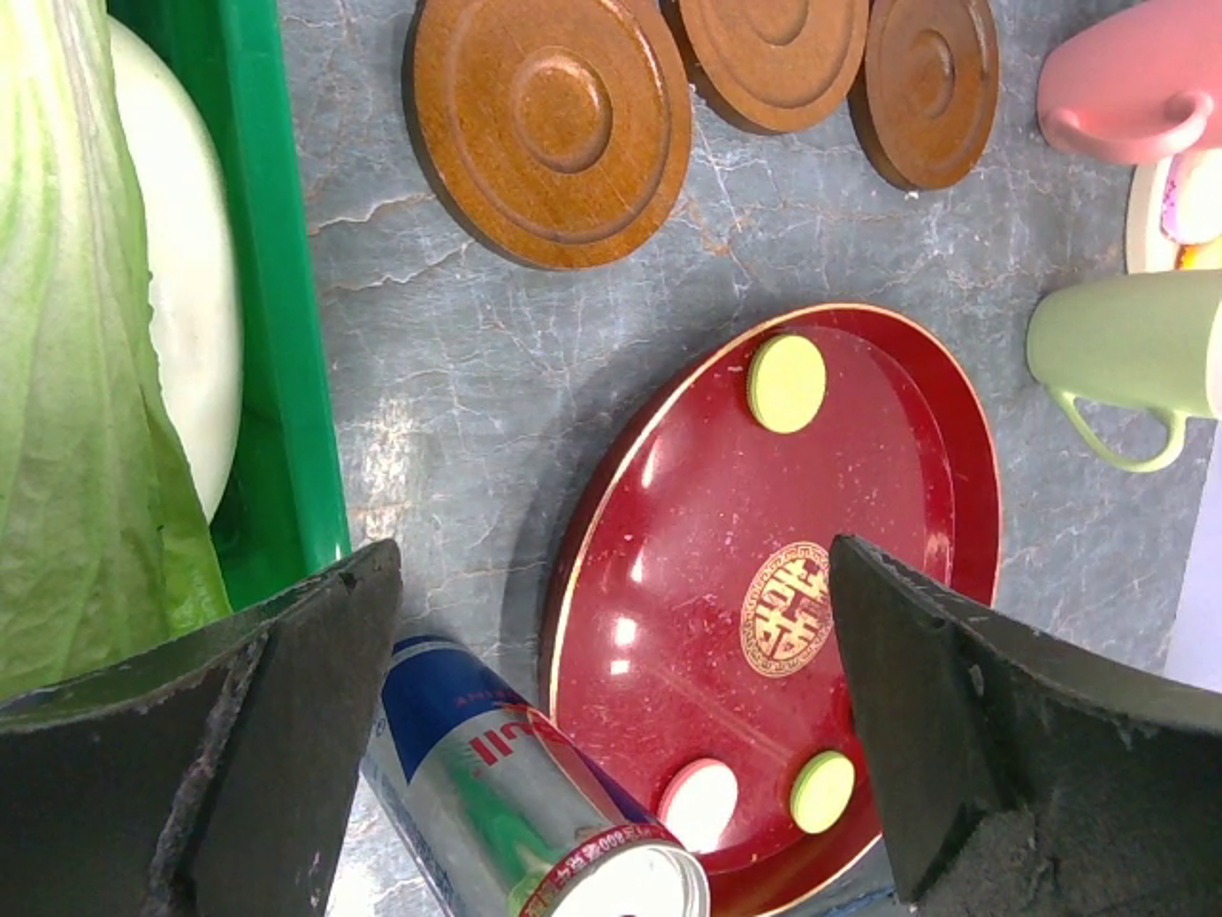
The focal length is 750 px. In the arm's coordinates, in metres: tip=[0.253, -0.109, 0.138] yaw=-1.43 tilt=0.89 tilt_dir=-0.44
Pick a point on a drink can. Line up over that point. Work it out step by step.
Drink can: at (516, 826)
Going straight down, the gripper lands at: (402, 469)
Error right in the image ≈ -0.012 m (measured parallel to the ground, though from here the point appears right of the landing spot)
Error up in the image ≈ -0.068 m
Image right, in the arm's axes = (cos(yaw), sin(yaw)) = (cos(-1.43), sin(-1.43)) = (0.140, -0.990)
Image up, in the arm's axes = (-sin(yaw), cos(yaw)) = (0.990, 0.140)
Move = error right × image right + error up × image up = -0.012 × (0.140, -0.990) + (-0.068) × (0.990, 0.140) = (-0.069, 0.002) m
New position = tip + move = (0.253, -0.109) + (-0.069, 0.002) = (0.184, -0.107) m
Length of the move = √((-0.069)² + 0.002²) = 0.069 m
Lined up already (within 0.02 m)? 0.069 ≥ 0.02, so no
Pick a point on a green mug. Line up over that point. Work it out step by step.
Green mug: at (1127, 342)
Going straight down, the gripper lands at: (402, 469)
Error right in the image ≈ 0.390 m
Error up in the image ≈ 0.043 m
Image right, in the arm's axes = (cos(yaw), sin(yaw)) = (cos(-1.43), sin(-1.43)) = (0.140, -0.990)
Image up, in the arm's axes = (-sin(yaw), cos(yaw)) = (0.990, 0.140)
Move = error right × image right + error up × image up = 0.390 × (0.140, -0.990) + 0.043 × (0.990, 0.140) = (0.097, -0.380) m
New position = tip + move = (0.253, -0.109) + (0.097, -0.380) = (0.350, -0.489) m
Length of the move = √(0.097² + (-0.380)²) = 0.392 m
Lined up already (within 0.02 m)? 0.392 ≥ 0.02, so no
